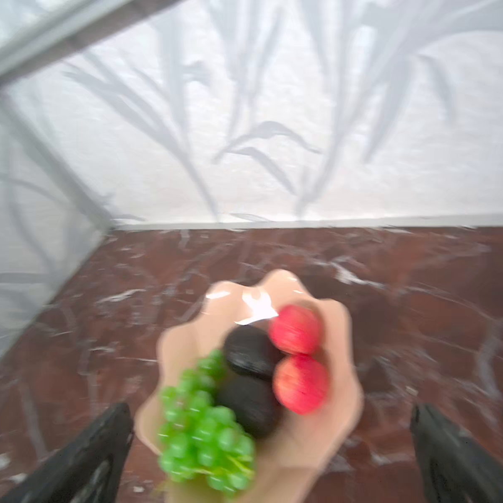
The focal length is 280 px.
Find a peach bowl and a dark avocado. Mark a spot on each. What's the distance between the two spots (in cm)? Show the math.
Peach bowl: pixel (297, 449), depth ≈ 28.2 cm
Dark avocado: pixel (247, 395), depth ≈ 30.4 cm
Offset in the image plane ≈ 6.5 cm
Depth offset = 30.4 − 28.2 = 2.2 cm
Straight-line distance = √(offset in the image plane² + depth offset²) = √(6.5² + 2.2²) = 6.9 cm
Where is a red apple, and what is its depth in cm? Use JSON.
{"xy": [300, 374], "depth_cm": 29.4}
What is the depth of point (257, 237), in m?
0.560
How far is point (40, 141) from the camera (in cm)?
69.0
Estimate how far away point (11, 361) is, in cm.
55.8
